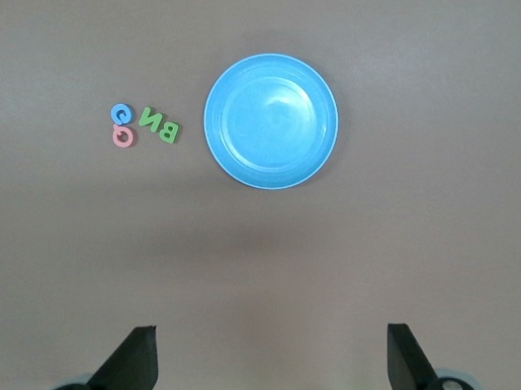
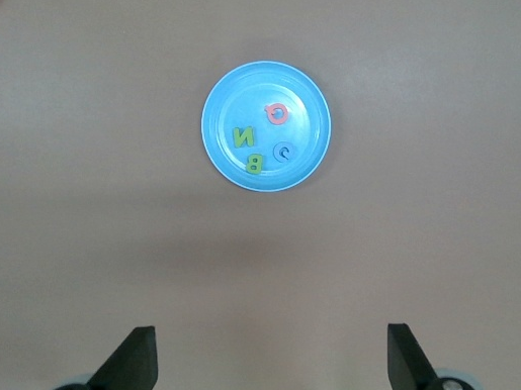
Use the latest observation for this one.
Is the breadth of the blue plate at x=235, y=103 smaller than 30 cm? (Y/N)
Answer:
Y.
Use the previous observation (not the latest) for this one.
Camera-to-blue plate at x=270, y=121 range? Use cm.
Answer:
59.7
